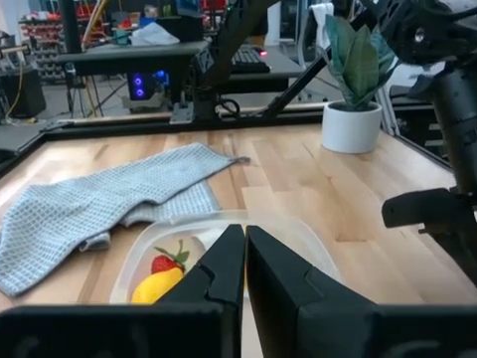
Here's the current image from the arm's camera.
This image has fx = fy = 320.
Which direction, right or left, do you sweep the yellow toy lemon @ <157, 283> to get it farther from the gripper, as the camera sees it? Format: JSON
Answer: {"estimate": "left"}
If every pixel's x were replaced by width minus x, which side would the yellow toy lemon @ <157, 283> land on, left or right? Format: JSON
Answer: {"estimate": "right"}
